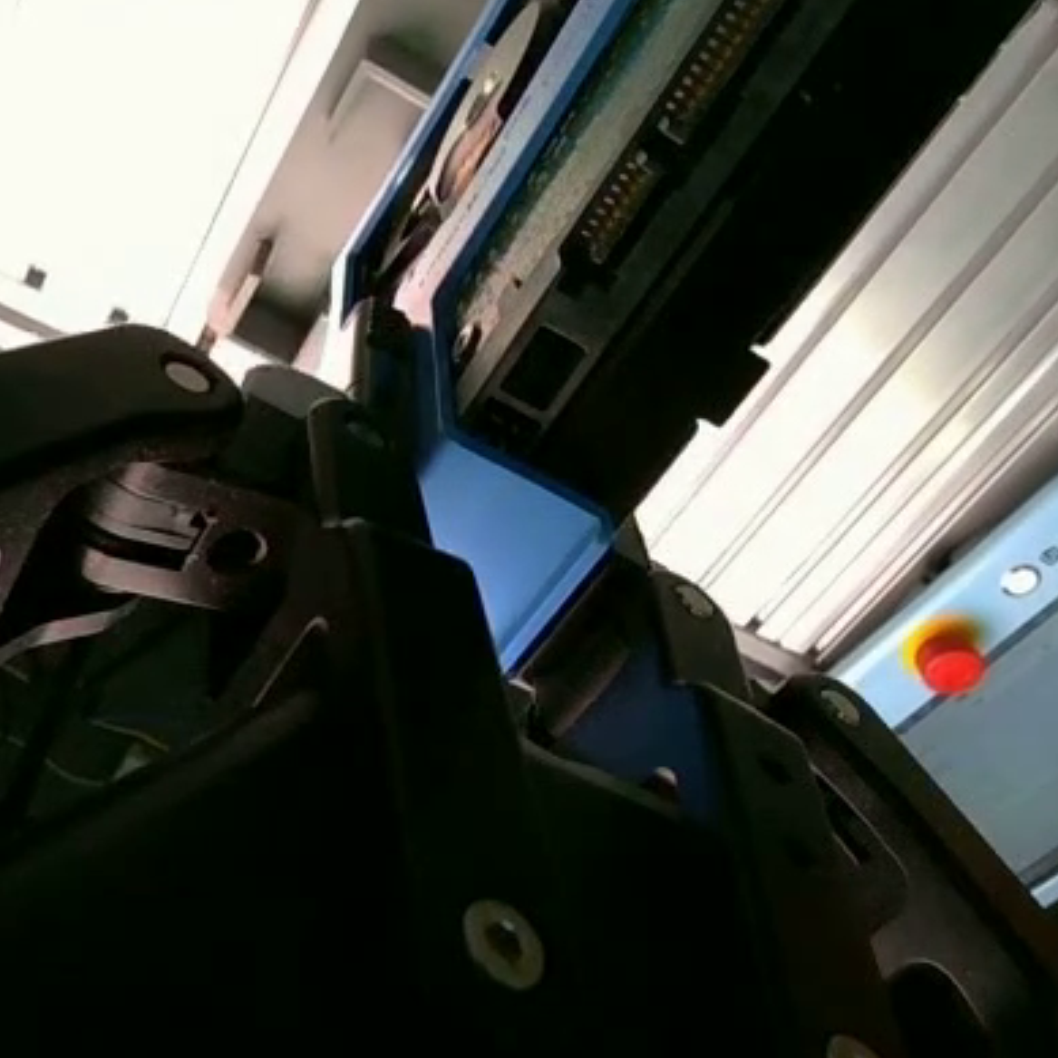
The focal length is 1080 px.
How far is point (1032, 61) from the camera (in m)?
0.42
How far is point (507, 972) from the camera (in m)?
0.07
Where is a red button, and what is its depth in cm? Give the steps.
Position in the image: (950, 667)
Opposite edges: (931, 636), (967, 691)
Size in the image = √((967 - 931)² + (691 - 636)²) = 66 px
Actual size ≈ 3.1 cm
Depth = focal length · actual size / size in the image = 1080 · 3.1 / 66 = 50.7 cm
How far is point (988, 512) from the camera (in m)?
0.53
